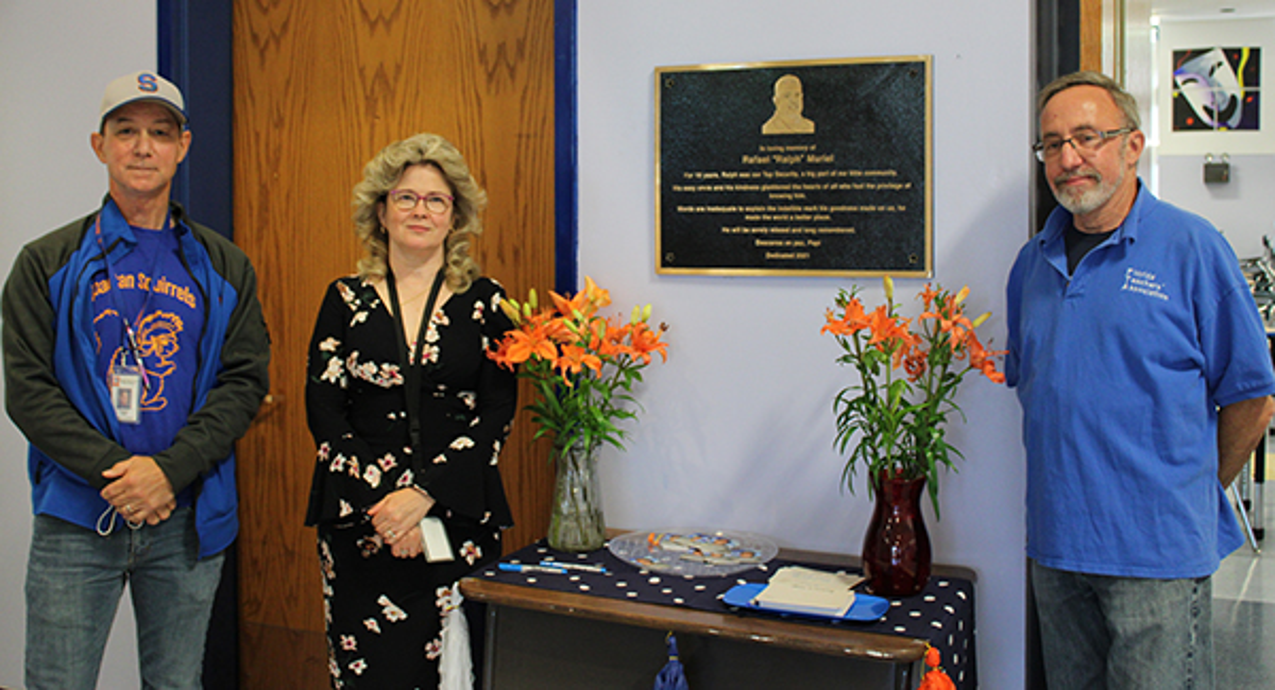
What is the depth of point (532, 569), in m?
1.962
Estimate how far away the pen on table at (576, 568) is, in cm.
198.7
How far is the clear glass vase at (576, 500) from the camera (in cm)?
210.0
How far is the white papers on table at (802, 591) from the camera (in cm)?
174.9
